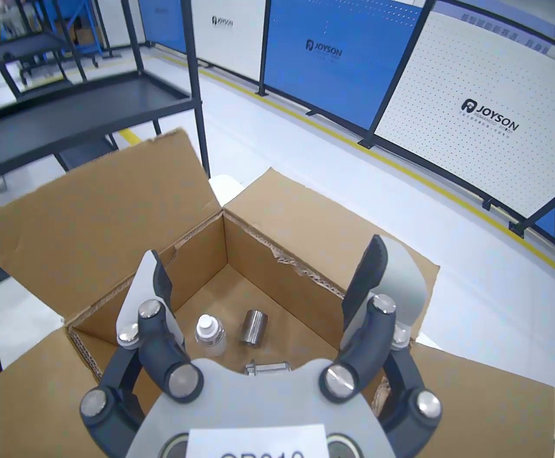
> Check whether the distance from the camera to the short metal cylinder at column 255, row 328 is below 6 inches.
No
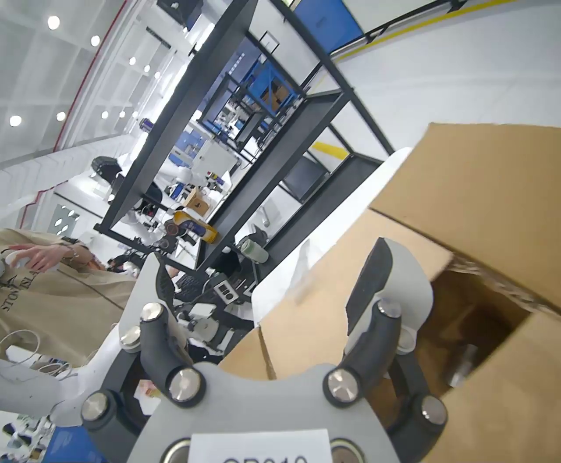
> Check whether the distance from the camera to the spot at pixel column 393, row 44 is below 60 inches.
No
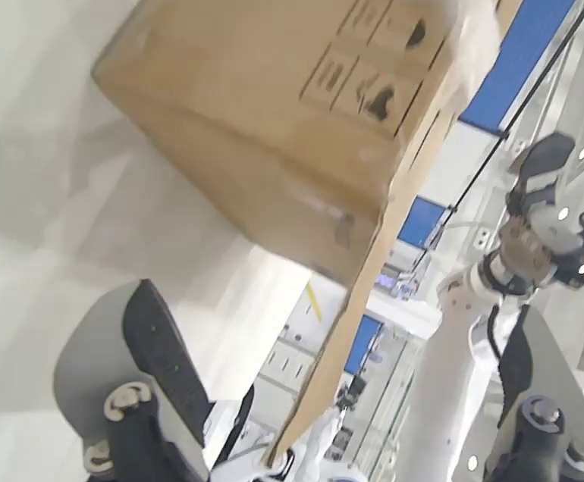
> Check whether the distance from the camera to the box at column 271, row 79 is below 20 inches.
Yes
